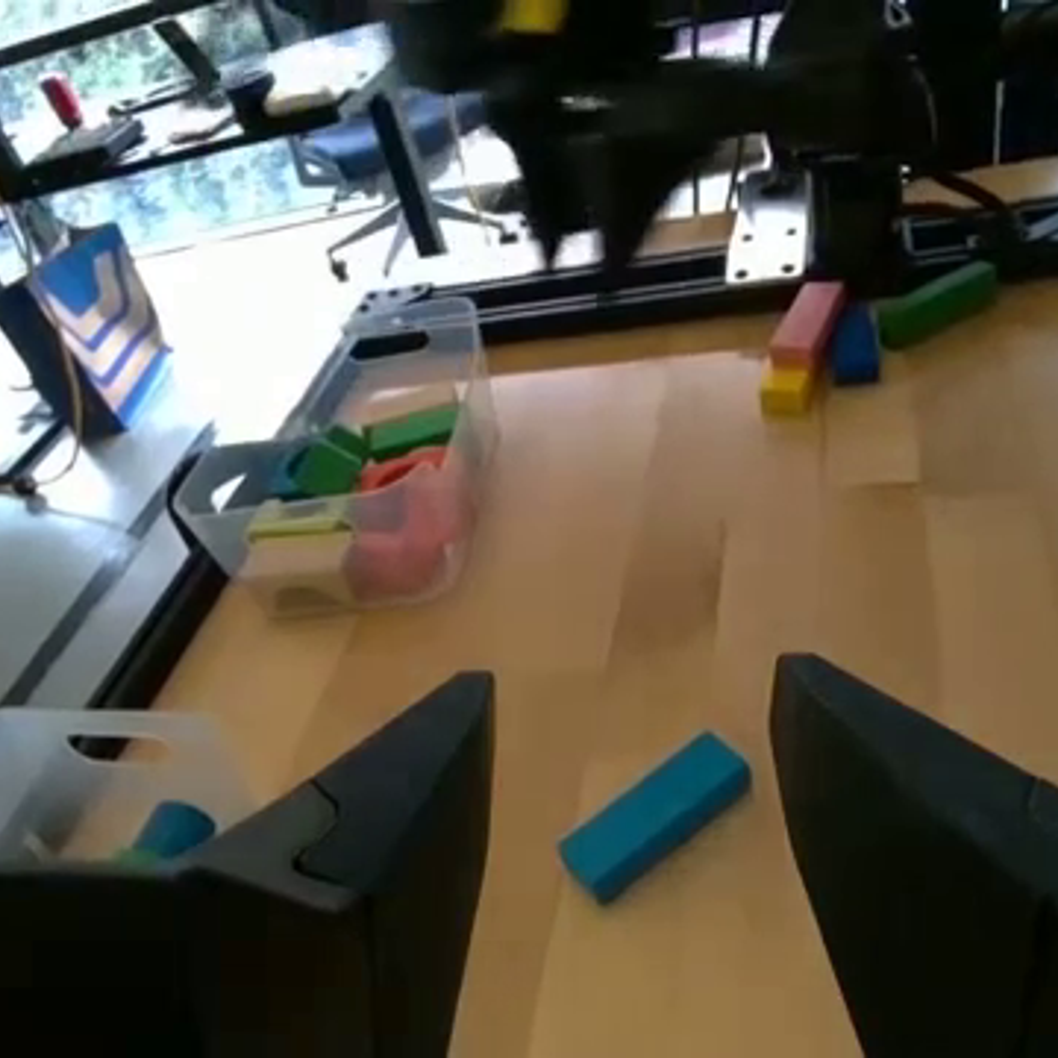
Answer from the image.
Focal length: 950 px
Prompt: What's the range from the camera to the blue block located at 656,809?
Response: 0.354 m

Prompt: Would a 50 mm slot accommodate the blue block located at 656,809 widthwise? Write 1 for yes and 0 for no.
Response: 1

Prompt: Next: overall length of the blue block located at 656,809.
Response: 0.078 m

